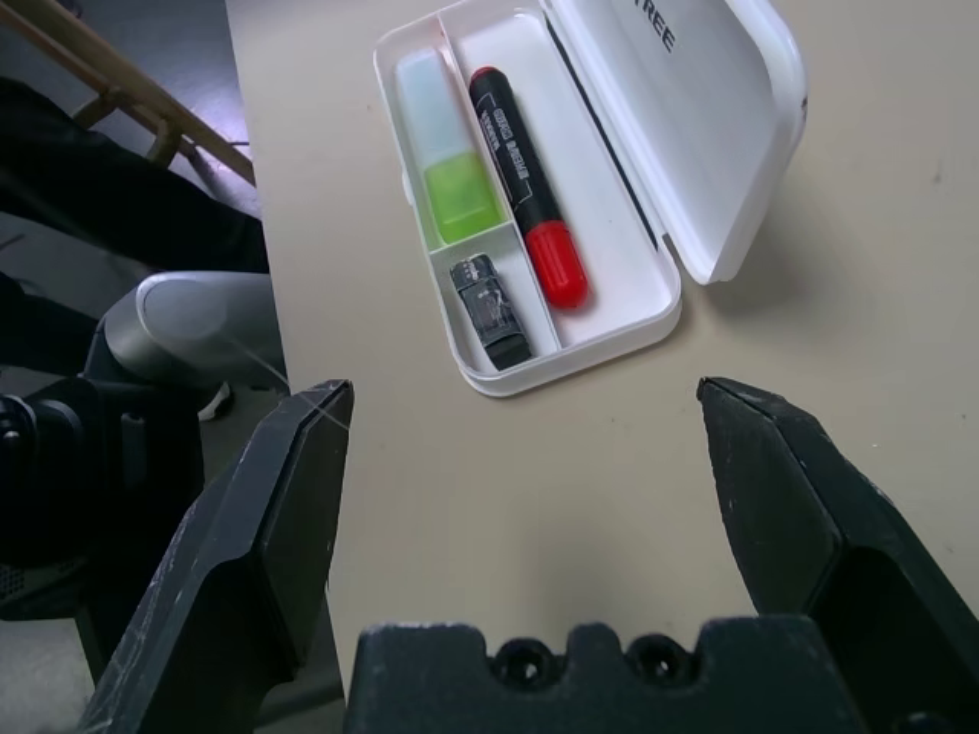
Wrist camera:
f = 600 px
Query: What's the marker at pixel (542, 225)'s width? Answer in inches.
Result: About 0.6 inches, judging by the image.
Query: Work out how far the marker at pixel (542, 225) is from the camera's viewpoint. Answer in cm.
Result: The depth is 23.2 centimetres.
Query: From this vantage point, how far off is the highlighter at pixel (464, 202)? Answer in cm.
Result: Depth: 24.8 centimetres.
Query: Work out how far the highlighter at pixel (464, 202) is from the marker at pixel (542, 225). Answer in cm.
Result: About 3.7 centimetres, straight-line.
